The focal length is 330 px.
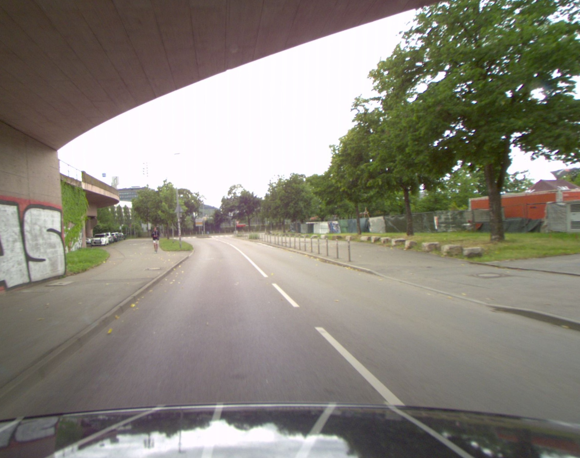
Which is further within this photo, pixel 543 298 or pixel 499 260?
pixel 499 260

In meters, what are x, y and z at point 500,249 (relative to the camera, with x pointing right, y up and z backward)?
(8.01, -0.86, -15.33)

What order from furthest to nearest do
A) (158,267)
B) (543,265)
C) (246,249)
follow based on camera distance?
1. (246,249)
2. (158,267)
3. (543,265)

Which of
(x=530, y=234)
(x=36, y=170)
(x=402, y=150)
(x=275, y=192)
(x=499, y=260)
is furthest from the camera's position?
(x=275, y=192)

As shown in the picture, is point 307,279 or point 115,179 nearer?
point 307,279

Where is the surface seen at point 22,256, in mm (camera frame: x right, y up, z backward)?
(-7402, -755, -7851)

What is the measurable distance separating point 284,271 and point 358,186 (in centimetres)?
1470

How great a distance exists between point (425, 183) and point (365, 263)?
11818 mm

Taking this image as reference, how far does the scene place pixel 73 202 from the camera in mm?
23408

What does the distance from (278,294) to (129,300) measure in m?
3.71

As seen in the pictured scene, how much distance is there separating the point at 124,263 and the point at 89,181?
16493mm

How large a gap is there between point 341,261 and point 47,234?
11657 millimetres

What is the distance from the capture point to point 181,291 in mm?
8940

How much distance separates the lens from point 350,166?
2359 cm

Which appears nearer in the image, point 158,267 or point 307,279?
point 307,279

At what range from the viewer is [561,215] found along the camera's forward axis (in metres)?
21.9

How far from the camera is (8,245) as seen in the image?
727cm

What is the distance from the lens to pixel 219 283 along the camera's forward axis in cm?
1056

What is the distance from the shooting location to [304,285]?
32.4 ft

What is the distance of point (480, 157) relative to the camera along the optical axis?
1433cm

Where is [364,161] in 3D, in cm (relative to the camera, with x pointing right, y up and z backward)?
(439, 428, -2293)

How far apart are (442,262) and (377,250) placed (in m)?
6.29

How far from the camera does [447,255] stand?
14844mm
